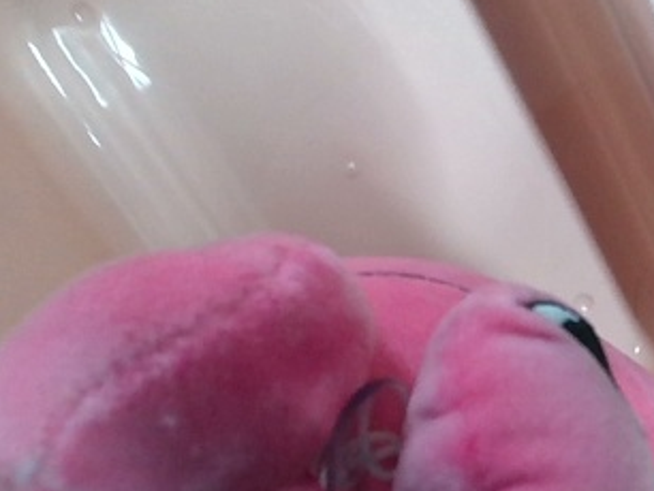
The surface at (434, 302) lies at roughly 5.6 inches from the camera.
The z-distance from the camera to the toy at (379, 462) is 4.6 inches.
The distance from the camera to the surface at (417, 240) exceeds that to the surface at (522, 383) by 9.6 inches.
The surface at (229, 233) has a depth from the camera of 13.9 inches.
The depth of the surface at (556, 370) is 4.2 inches.
